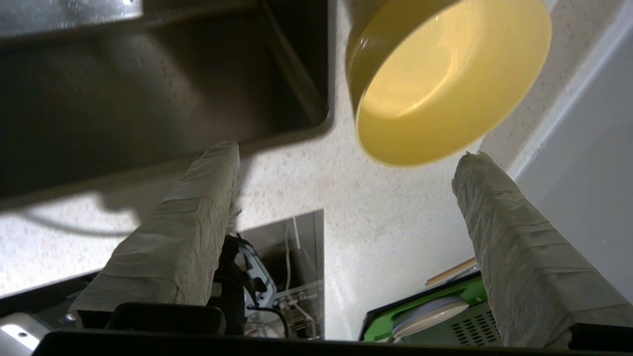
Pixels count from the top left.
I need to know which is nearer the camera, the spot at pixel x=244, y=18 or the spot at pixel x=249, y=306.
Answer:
the spot at pixel x=244, y=18
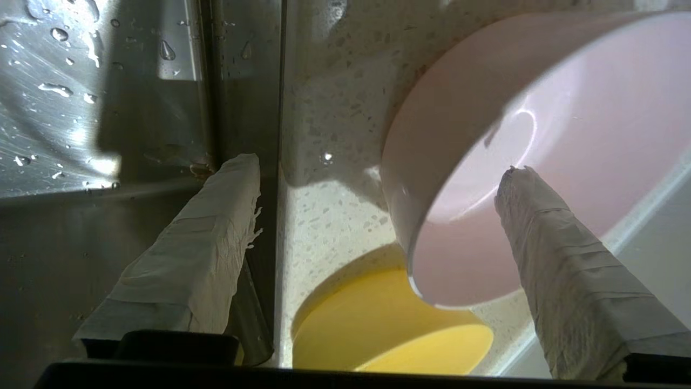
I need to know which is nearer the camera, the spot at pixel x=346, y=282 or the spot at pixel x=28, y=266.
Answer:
the spot at pixel x=346, y=282
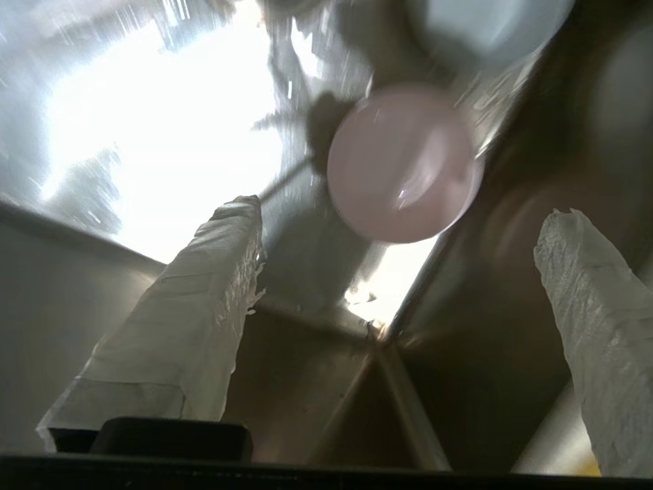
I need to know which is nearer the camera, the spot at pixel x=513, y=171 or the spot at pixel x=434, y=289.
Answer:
the spot at pixel x=513, y=171
